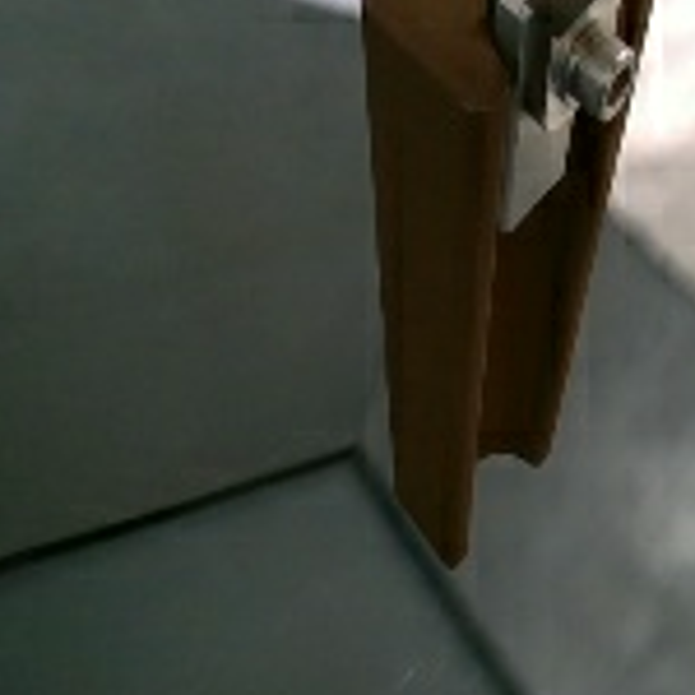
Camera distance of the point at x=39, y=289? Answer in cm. about 32.3 cm
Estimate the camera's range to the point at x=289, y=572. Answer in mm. about 375 mm
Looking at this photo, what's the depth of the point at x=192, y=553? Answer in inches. about 14.2 in
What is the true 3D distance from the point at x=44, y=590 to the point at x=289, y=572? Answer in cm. about 11.2 cm
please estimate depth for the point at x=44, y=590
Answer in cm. about 31.9 cm
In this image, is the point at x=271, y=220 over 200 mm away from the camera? yes
